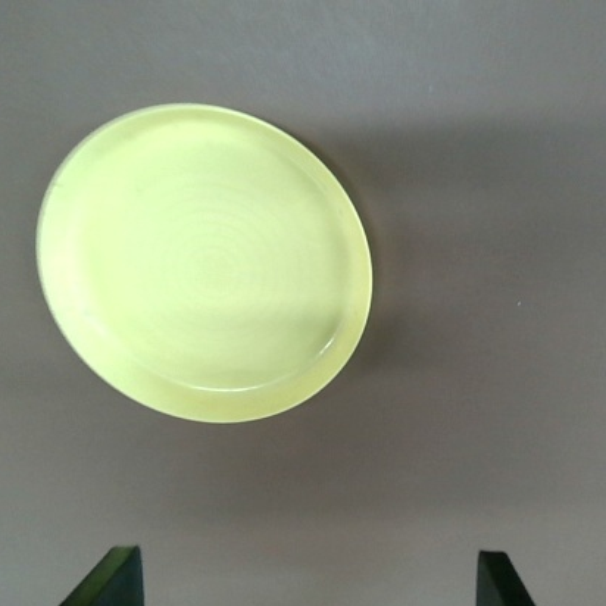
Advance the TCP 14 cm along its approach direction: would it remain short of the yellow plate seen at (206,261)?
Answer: yep
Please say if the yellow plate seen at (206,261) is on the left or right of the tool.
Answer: left
